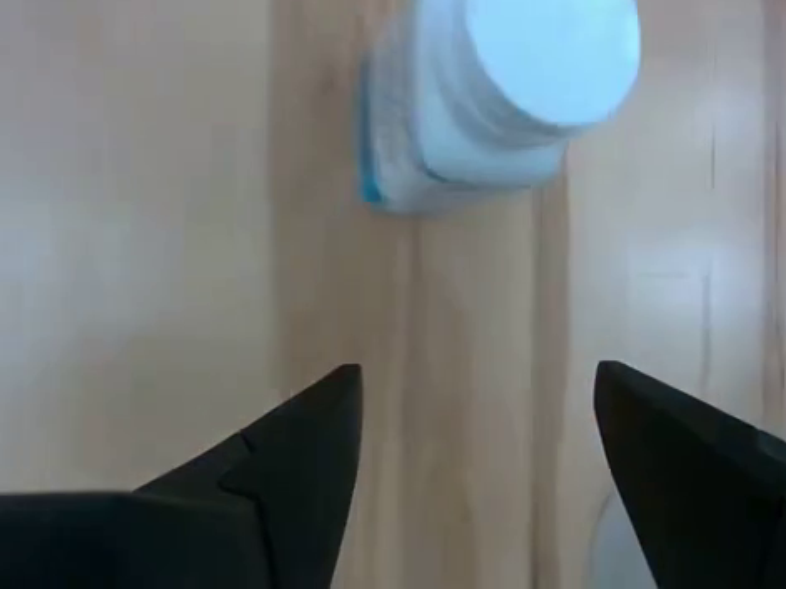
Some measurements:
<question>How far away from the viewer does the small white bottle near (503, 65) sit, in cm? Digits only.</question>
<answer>9.6</answer>
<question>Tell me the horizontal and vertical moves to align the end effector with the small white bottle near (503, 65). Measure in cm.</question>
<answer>0.3 right / 6.1 up</answer>
